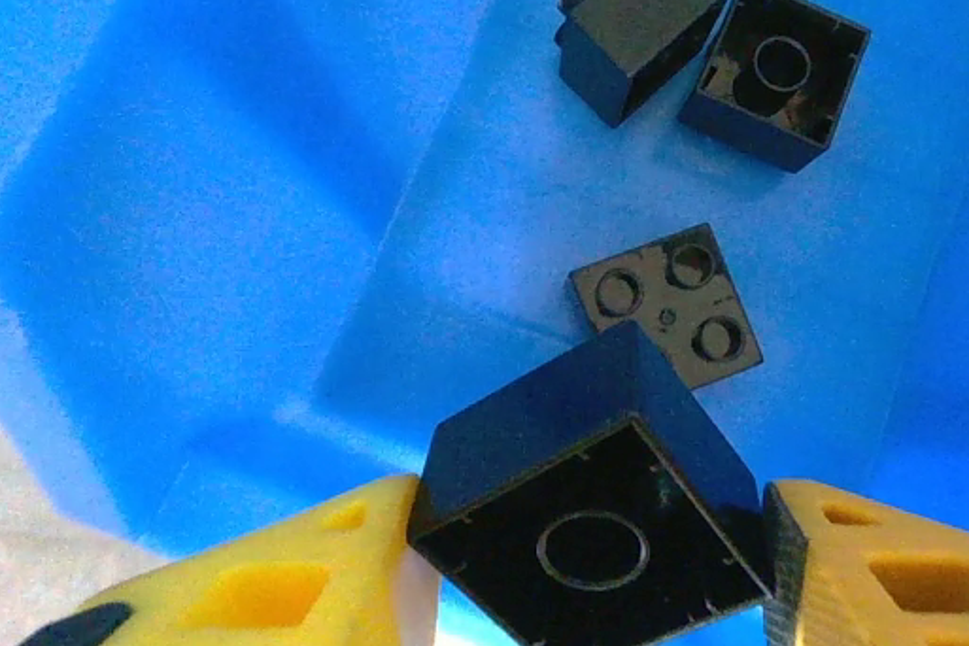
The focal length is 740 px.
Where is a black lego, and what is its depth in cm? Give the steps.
Location: (560, 478)
Edges: (461, 590), (726, 440)
Span in the image = sqrt((726 - 461)**2 + (590 - 440)**2) = 305 px
Actual span ~ 3.6 cm
Depth = focal length * actual span / span in the image = 740 * 3.6 / 305 = 8.7 cm
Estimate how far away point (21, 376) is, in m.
0.074
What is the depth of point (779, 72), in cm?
17.0
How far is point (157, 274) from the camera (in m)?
0.086
